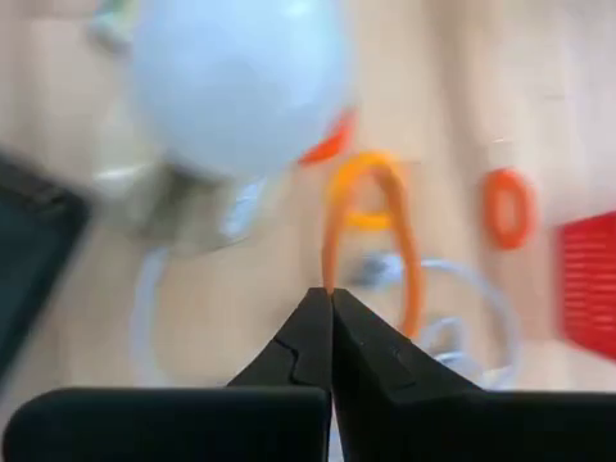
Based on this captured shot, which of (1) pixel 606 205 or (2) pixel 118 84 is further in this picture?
(1) pixel 606 205

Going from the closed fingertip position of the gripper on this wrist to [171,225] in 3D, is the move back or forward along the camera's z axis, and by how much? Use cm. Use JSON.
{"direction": "forward", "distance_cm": 11.1}

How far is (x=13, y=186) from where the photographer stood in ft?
0.63

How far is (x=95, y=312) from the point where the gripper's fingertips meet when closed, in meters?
0.15

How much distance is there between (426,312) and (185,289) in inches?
6.14

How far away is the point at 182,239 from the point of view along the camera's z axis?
223 millimetres

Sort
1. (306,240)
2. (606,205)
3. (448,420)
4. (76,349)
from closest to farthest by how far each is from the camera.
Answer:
1. (448,420)
2. (76,349)
3. (306,240)
4. (606,205)

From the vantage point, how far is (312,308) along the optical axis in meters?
0.09

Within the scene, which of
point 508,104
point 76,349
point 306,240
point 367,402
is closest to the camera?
point 367,402

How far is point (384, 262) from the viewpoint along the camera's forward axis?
26.0 cm

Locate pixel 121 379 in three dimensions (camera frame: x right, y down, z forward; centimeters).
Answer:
(-9.5, 7.5, 20.8)

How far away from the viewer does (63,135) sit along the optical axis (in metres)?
0.20

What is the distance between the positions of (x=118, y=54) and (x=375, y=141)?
15.8 centimetres

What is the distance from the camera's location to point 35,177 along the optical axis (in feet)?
0.65

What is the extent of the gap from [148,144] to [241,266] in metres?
0.08

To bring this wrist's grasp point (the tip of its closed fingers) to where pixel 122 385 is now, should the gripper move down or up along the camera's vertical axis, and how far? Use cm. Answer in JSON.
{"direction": "down", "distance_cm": 6.0}

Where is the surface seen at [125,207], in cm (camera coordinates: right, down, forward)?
(-9.4, -1.2, 21.1)

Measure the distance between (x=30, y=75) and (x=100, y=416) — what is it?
0.23 metres

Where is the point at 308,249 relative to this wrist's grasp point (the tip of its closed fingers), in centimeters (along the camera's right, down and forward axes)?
(-0.7, -0.8, 14.2)

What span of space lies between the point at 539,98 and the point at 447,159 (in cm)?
10.8

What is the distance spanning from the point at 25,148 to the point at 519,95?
1.084 feet

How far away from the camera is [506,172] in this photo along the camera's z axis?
309 mm

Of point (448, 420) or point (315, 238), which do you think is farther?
point (315, 238)

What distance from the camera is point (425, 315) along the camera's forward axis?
0.28 m

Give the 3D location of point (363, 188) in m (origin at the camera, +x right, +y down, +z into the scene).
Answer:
(0.035, -0.027, 0.265)

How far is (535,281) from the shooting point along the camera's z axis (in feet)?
1.04

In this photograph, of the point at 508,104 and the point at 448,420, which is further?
the point at 508,104
